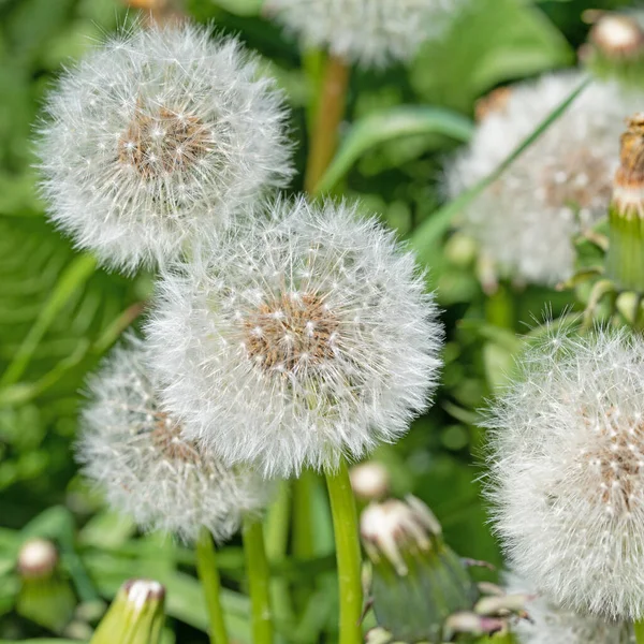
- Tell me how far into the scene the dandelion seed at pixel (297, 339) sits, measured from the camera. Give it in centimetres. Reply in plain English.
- 24.1 cm from the camera.
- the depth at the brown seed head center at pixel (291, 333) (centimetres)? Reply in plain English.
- Roughly 24.1 cm.
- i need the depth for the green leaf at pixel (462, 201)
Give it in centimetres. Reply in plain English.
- Approximately 30.4 cm.
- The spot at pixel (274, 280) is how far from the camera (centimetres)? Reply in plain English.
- Looks like 24.5 cm.
